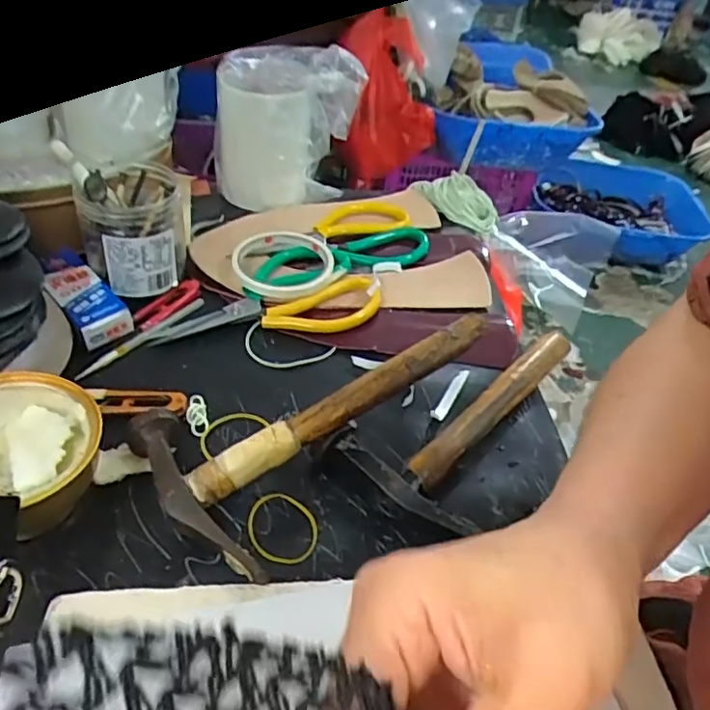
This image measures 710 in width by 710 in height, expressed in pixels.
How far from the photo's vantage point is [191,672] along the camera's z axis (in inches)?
4.37

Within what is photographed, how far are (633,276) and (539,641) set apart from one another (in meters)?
2.320

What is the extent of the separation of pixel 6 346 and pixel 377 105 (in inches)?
54.34

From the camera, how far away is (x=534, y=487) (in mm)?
404

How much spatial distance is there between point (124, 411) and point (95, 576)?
117 millimetres

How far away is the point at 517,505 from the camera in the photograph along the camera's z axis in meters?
0.390

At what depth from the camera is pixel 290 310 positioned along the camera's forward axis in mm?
502

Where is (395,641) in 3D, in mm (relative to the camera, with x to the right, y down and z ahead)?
(10, 72, 153)

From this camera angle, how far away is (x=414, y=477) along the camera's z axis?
14.82 inches

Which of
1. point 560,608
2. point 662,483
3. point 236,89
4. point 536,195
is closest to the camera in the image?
point 560,608

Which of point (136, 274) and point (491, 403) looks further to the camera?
point (136, 274)

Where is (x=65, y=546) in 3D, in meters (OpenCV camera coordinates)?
(-0.166, 0.110, 0.348)

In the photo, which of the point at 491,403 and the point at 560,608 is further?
the point at 491,403

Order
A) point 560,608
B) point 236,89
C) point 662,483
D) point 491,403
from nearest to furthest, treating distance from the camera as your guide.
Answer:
point 560,608, point 662,483, point 491,403, point 236,89

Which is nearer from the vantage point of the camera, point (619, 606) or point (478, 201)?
point (619, 606)

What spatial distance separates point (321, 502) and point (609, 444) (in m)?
0.192

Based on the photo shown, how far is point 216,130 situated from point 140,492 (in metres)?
0.388

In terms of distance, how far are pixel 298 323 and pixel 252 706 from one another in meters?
0.390

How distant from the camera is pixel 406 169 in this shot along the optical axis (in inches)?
75.54

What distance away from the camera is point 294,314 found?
1.657 ft

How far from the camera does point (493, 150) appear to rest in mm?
1817

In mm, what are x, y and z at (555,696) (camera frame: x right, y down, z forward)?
(47, 80, 142)

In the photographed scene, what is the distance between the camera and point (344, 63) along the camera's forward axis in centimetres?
57.2
